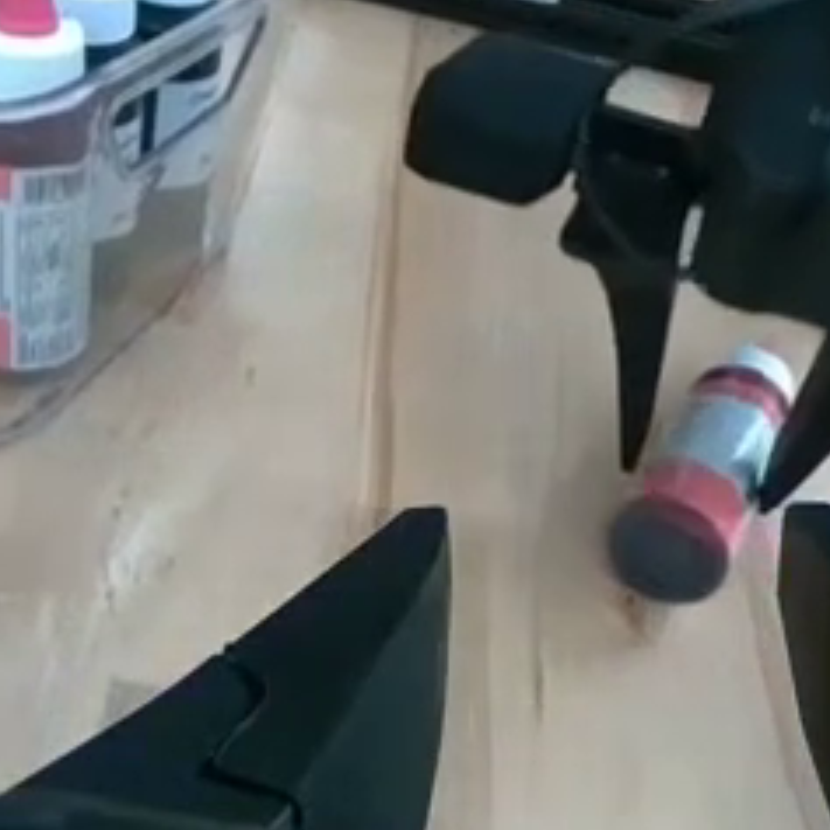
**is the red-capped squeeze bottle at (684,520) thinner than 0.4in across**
no

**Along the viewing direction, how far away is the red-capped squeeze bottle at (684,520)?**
It's about 29.4cm away.

